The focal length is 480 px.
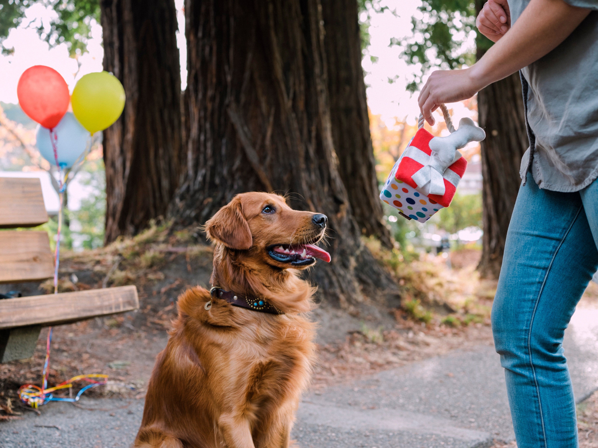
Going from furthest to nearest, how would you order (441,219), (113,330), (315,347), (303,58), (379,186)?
(441,219) → (379,186) → (303,58) → (113,330) → (315,347)

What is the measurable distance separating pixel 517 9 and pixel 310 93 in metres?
4.07

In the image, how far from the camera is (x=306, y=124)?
5301 mm

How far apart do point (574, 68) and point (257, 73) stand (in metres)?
4.22

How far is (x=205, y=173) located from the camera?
5.34 metres

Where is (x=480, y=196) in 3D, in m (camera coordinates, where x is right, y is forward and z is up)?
(7.83, 20.47, 1.17)

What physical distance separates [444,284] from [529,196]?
16.4 feet

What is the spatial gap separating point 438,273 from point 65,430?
4.99m

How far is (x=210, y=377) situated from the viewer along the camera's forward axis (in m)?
2.02

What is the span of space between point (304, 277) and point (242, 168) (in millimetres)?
1356

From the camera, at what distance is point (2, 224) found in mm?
2893

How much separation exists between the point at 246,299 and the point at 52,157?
2.60 m

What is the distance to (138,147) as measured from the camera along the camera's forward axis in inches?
287

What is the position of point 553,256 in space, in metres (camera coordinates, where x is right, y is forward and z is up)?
(0.77, 1.45, -0.10)

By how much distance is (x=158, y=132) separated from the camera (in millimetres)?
7414

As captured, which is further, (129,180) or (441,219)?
(441,219)

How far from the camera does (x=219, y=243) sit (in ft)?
7.81

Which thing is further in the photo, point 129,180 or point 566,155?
point 129,180

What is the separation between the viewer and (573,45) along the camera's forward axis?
129 centimetres

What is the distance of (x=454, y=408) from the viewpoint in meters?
3.19

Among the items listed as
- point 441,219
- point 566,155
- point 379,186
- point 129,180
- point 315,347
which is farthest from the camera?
point 441,219

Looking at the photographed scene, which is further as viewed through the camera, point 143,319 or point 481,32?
point 143,319

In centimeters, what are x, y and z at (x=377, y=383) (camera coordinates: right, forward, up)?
(62, 376, -126)
